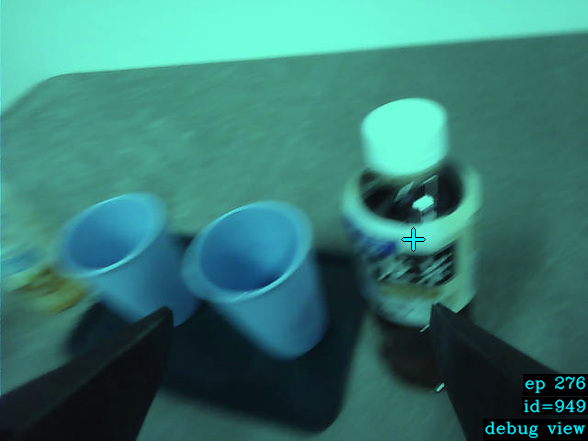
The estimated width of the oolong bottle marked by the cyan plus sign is 6.0 cm.
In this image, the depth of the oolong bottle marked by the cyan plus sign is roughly 17.8 cm.
